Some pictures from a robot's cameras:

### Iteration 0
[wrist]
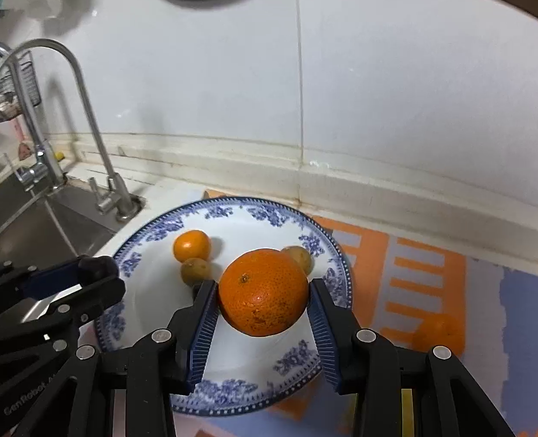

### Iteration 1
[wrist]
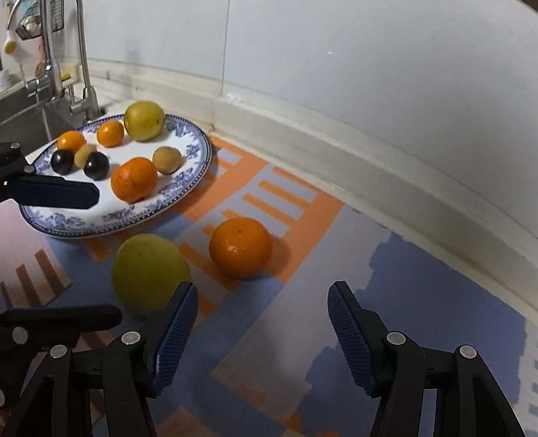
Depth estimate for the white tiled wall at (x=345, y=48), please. ~19.1 cm.
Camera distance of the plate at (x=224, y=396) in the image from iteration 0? ~13.5 cm.
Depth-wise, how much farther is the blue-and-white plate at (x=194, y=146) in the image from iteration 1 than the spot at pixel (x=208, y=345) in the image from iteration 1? ~12.4 cm.
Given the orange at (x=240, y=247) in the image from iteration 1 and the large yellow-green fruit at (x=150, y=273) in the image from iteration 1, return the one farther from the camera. The orange.
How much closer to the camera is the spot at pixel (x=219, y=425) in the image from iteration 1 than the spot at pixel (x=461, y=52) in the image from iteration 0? 3.6 cm.
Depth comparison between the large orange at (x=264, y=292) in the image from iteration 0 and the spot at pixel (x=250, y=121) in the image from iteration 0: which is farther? The spot at pixel (x=250, y=121) in the image from iteration 0.
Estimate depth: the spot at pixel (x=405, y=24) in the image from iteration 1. ~14.9 cm.
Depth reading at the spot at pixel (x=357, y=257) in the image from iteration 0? ~22.7 cm.
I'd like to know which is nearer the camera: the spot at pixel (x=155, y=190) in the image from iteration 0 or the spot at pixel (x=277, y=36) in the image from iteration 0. The spot at pixel (x=277, y=36) in the image from iteration 0.
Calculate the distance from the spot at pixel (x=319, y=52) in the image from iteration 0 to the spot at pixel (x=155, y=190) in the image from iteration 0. ~27.2 cm.
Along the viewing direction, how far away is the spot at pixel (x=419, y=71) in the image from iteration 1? ~16.8 cm.
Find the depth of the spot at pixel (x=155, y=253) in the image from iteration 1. ~12.9 cm.
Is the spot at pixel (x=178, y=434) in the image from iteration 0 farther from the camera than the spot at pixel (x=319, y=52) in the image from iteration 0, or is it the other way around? The spot at pixel (x=319, y=52) in the image from iteration 0.
